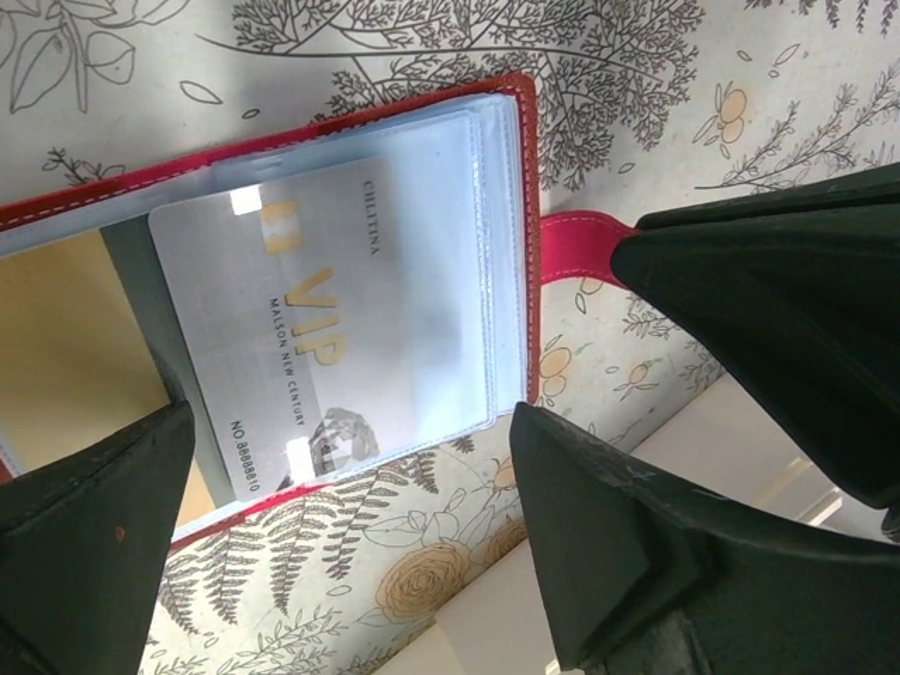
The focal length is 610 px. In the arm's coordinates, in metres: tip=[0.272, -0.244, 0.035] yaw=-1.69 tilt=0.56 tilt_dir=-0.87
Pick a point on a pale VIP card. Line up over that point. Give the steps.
Pale VIP card: at (280, 256)
Going straight down, the gripper lands at: (334, 391)
Error right in the image ≈ -0.012 m
Error up in the image ≈ 0.040 m
Image right, in the arm's axes = (cos(yaw), sin(yaw)) = (cos(-1.69), sin(-1.69)) = (-0.119, -0.993)
Image up, in the arm's axes = (-sin(yaw), cos(yaw)) = (0.993, -0.119)
Move = error right * image right + error up * image up = -0.012 * (-0.119, -0.993) + 0.040 * (0.993, -0.119) = (0.041, 0.007) m
New position = tip + move = (0.272, -0.244) + (0.041, 0.007) = (0.313, -0.237) m
Distance to move = sqrt(0.041^2 + 0.007^2) = 0.042 m
Already lined up (within 0.02 m)? 0.042 >= 0.02, so no
